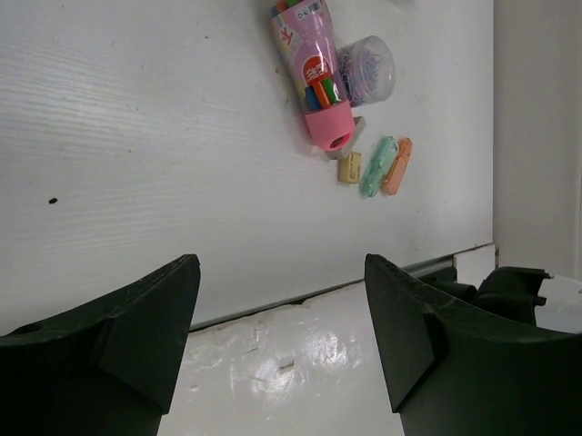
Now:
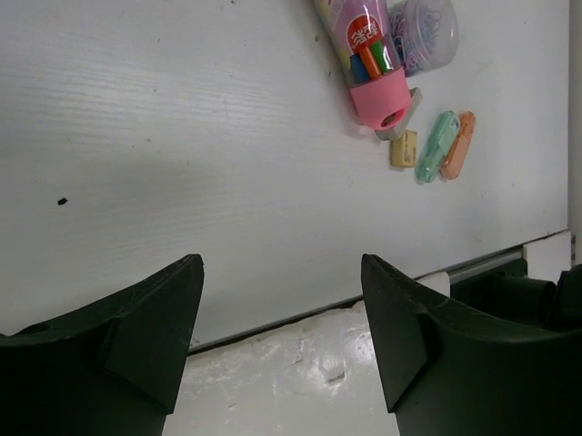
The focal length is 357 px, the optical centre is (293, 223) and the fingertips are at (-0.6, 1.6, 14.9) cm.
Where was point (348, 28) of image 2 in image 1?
[304, 65]
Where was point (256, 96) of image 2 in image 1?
[224, 118]
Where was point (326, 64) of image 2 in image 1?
[284, 92]
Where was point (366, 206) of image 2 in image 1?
[316, 216]
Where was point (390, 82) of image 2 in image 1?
[338, 111]
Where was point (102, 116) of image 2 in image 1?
[91, 129]
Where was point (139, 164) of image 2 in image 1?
[121, 172]
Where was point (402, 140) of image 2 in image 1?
[348, 160]
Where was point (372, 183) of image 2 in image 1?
[322, 195]
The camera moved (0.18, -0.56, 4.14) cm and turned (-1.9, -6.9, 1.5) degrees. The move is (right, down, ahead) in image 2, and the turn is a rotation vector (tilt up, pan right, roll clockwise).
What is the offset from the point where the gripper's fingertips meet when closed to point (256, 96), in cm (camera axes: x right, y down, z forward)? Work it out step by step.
In image 1: (224, 118)
Lens distortion: small
With the camera's turn undone = (224, 118) rotated by (1.9, 6.9, -1.5) degrees = (264, 108)
Shift in y = 108 - 96 = 12 px
Pixels from centre = 108 - 223 = -115 px
Depth = (focal length * move down - pixels from centre * move ahead) / shift = (357 * (-0.56) - (-115) * 4.14) / 12 = (-199.92 - (-476.1)) / 12 = 276.18 / 12 = 23.0 cm
Right of the camera = (x - centre x) * depth / focal length = (256 - 293) * 23.0 / 357 = -2.4 cm
Down from the camera = (y - centre y) * depth / focal length = (96 - 223) * 23.0 / 357 = -8.2 cm
Offset = (right, down, depth) - fingertips = (-2.4, -8.2, 23.0) - (-0.6, 1.6, 14.9) = (-1.8, -9.8, 8.1) cm
Between the fingers? no
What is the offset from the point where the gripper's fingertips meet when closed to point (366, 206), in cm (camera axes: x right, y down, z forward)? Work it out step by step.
In image 1: (316, 216)
Lens distortion: small
With the camera's turn undone = (316, 216) rotated by (1.9, 6.9, -1.5) degrees = (359, 203)
Shift in x = 359 - 366 = -7 px, too small to triangulate
Depth: about 30.7 cm
Right of the camera = (x - centre x) * depth / focal length = (366 - 293) * 30.7 / 357 = 6.3 cm
Down from the camera = (y - centre y) * depth / focal length = (206 - 223) * 30.7 / 357 = -1.5 cm
Offset = (right, down, depth) - fingertips = (6.3, -1.5, 30.7) - (-0.6, 1.6, 14.9) = (6.9, -3.1, 15.8) cm
Between the fingers? no
